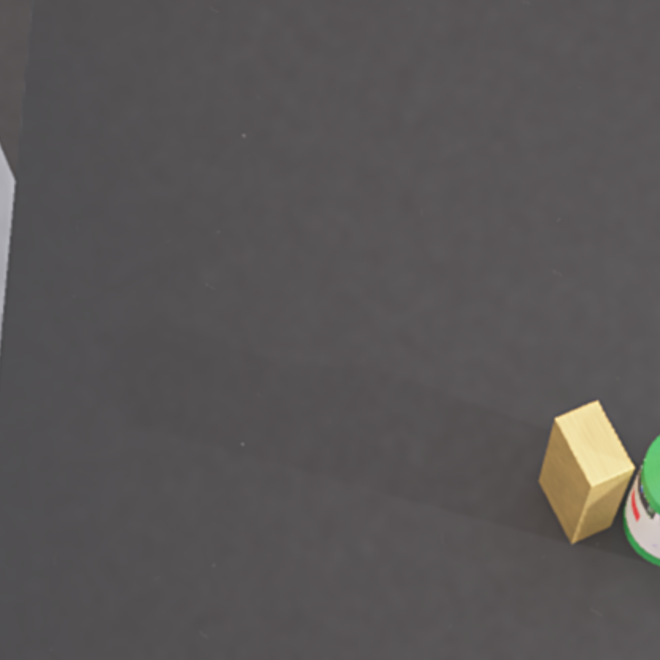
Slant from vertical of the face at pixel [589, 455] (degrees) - 90 deg
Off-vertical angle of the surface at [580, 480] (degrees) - 1 deg
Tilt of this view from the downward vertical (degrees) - 27 deg
